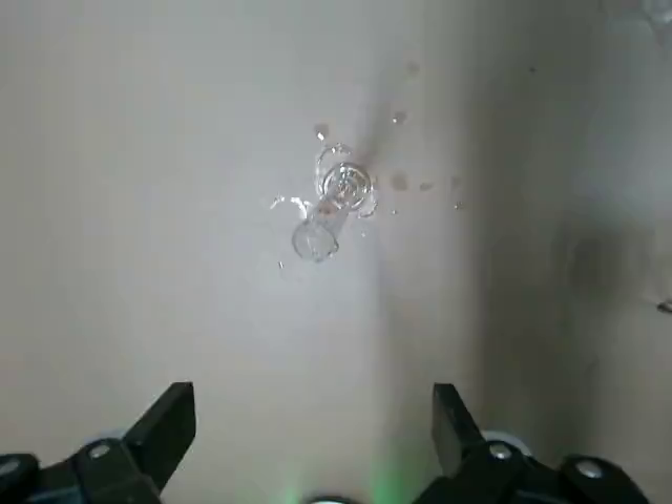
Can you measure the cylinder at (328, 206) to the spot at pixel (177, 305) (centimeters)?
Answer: 26.9cm
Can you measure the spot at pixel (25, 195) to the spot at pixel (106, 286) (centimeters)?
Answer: 16.3cm
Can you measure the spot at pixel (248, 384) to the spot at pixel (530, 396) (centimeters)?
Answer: 41.7cm
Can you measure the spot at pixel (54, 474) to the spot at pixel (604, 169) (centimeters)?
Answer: 55.7cm
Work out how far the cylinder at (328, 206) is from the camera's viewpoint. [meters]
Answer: 0.522m
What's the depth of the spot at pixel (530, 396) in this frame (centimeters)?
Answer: 58.0cm
